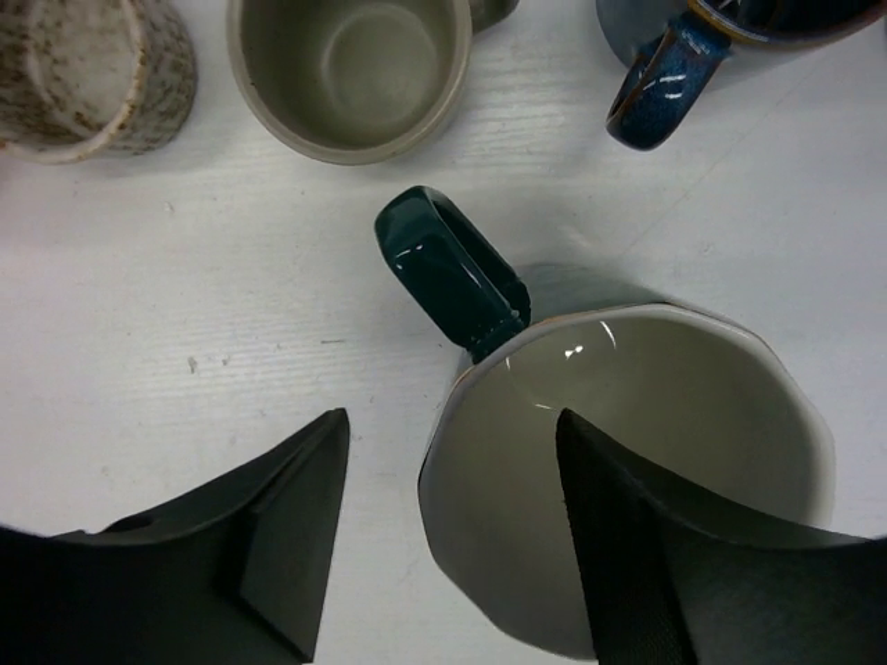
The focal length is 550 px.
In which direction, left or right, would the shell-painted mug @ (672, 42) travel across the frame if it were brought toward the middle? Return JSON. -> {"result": "left"}
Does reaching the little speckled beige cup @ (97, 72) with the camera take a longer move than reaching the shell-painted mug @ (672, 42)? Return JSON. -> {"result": "yes"}
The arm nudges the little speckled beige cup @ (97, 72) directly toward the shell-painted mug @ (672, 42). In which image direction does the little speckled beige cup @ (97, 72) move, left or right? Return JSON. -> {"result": "right"}
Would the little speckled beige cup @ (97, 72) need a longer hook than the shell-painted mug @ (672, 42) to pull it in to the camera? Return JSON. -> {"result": "yes"}
